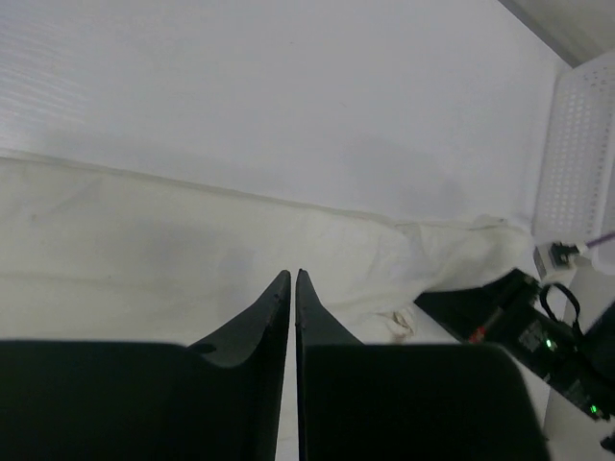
depth gap the surface at (x=574, y=177) vs the surface at (x=178, y=261) - 26.3 centimetres
depth gap the surface at (x=516, y=13) vs the surface at (x=207, y=131) - 23.3 centimetres
depth gap the surface at (x=597, y=94) vs the surface at (x=256, y=373) - 49.0 centimetres
depth reading for the surface at (x=178, y=14) - 27.8 centimetres
d(the surface at (x=516, y=13), the surface at (x=574, y=177)) - 25.3 centimetres
